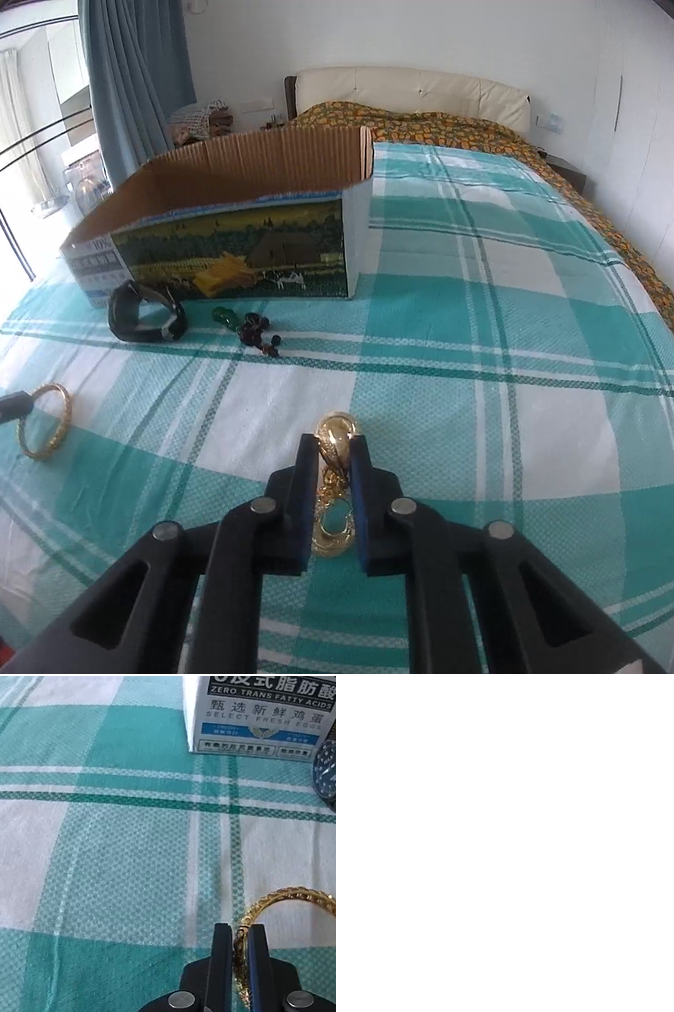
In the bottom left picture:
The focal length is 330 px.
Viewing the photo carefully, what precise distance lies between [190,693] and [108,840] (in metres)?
0.097

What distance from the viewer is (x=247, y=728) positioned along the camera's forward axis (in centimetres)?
18.9

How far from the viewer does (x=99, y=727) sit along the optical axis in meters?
0.218

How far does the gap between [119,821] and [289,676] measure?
0.120m

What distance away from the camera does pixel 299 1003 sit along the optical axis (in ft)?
0.234

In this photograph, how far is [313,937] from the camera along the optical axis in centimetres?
13.7

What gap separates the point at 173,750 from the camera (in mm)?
206

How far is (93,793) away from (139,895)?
69 millimetres

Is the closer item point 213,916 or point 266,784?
point 213,916

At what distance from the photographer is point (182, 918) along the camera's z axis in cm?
14.2

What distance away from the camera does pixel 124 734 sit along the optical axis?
8.43 inches

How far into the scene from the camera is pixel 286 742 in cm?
19.6

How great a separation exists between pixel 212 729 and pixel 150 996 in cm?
14.9

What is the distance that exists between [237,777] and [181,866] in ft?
0.236

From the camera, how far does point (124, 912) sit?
0.471ft

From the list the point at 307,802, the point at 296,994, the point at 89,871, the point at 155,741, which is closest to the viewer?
the point at 296,994

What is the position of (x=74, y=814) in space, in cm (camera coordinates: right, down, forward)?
(-5.1, -1.6, 17.4)

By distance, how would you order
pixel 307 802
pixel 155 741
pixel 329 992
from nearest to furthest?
pixel 329 992
pixel 307 802
pixel 155 741

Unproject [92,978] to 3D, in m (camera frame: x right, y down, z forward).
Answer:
(-0.033, 0.054, 0.126)

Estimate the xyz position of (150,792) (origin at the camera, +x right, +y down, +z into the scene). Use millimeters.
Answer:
(-10, -28, 185)

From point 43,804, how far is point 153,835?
66 millimetres

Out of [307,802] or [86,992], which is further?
[307,802]
